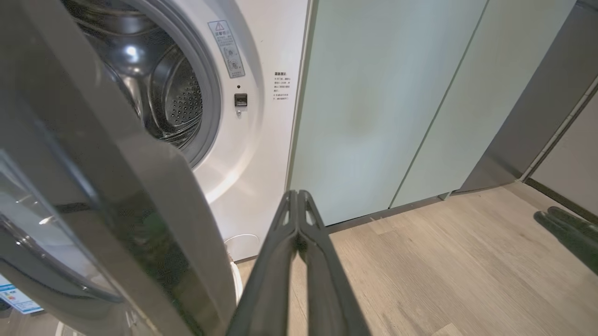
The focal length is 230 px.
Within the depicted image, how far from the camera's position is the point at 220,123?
39.9 centimetres

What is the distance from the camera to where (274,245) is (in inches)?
2.81

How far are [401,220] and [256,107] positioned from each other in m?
0.778

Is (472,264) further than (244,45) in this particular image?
Yes

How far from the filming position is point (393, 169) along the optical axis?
691 millimetres

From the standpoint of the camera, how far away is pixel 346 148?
1.789ft

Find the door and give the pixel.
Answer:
[117, 186]

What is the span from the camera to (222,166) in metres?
0.450

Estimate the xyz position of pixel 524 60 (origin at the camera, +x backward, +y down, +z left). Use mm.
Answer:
(-667, -314, -699)

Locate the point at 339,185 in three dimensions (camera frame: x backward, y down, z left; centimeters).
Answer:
(-61.9, 6.2, -11.3)

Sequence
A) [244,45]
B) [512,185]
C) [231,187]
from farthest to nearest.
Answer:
[512,185], [231,187], [244,45]

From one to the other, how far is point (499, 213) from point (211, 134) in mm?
1283

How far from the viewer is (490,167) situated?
1.022 m

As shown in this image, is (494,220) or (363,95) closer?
(363,95)

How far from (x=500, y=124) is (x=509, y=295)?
1.928 feet

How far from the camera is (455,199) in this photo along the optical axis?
1.074 m

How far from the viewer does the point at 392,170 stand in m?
0.691

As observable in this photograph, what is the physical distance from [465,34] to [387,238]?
2.155 ft
